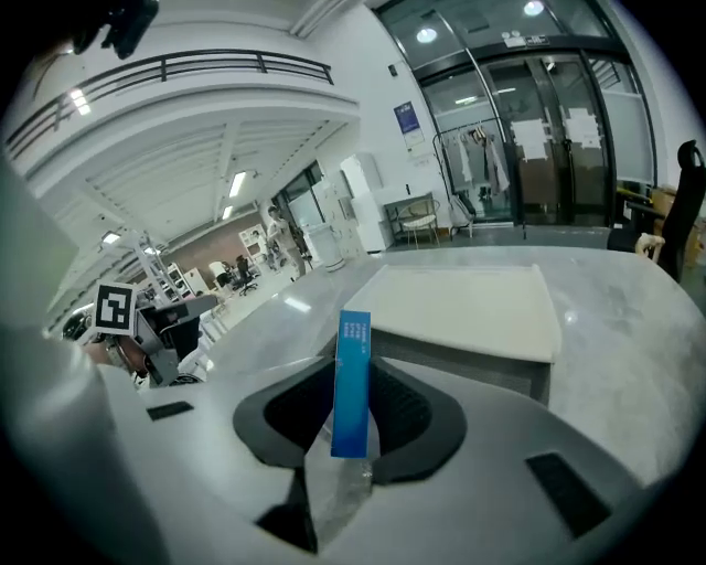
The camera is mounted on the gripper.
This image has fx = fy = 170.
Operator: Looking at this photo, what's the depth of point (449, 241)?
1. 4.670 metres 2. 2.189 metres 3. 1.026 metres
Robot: 2
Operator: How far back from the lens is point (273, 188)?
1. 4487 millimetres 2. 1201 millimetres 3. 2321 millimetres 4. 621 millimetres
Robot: 1
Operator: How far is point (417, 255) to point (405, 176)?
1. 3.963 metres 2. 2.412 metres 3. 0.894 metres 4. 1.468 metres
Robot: 2
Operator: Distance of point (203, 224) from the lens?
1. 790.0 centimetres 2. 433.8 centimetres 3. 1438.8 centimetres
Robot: 2
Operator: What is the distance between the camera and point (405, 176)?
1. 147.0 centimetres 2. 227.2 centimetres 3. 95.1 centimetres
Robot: 2
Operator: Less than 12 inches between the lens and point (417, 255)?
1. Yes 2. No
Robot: 2
